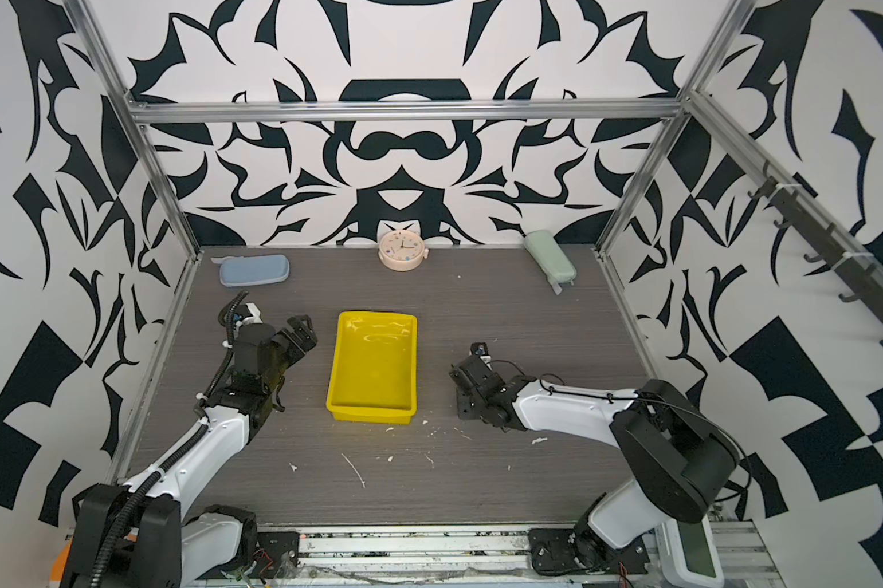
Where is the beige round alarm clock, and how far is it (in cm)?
(401, 251), 119.9 cm
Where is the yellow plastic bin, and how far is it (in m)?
(372, 373), 0.978 m
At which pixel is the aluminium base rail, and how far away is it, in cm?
(487, 556), 76.3 cm
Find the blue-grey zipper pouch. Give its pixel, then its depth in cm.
(234, 271), 115.2 cm
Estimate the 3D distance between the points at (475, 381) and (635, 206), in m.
0.75
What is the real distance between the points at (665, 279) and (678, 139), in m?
0.32
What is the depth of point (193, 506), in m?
0.49
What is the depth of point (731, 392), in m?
0.76
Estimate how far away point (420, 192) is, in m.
1.15
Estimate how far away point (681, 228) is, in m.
0.96
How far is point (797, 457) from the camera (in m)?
0.70
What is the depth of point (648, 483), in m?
0.48
